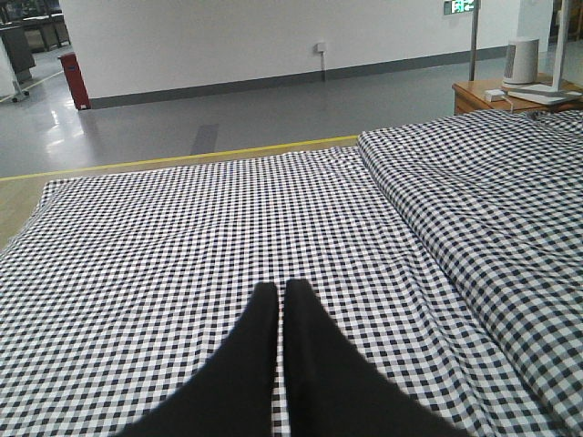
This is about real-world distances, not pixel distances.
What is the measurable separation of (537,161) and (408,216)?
0.32 metres

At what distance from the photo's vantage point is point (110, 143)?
3.49 m

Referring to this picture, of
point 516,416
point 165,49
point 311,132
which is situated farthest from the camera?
point 165,49

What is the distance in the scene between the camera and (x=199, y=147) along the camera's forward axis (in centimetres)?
316.3

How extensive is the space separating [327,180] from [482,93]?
3.134 ft

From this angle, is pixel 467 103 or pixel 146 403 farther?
pixel 467 103

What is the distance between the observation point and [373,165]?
4.047ft

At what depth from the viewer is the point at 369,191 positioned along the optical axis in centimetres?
116.2

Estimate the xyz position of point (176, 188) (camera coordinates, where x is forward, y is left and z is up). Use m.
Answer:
(1.337, 0.310, 0.036)

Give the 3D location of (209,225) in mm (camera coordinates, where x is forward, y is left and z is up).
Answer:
(1102, 176, -61)

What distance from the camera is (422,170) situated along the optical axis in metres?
1.10

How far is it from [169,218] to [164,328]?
42.9 cm

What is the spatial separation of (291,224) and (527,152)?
575 millimetres

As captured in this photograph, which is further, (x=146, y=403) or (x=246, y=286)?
(x=246, y=286)

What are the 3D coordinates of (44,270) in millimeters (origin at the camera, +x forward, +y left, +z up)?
(1006, 523, -156)

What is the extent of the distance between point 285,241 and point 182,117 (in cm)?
311.5

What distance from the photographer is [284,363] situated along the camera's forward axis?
4.12 inches

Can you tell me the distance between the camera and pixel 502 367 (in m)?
0.63

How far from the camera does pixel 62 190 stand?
4.666ft

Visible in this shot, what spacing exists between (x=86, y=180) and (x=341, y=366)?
155.0cm

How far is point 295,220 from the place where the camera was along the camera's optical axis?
42.13 inches

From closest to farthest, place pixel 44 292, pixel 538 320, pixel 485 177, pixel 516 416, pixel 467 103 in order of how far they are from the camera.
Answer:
1. pixel 516 416
2. pixel 538 320
3. pixel 44 292
4. pixel 485 177
5. pixel 467 103
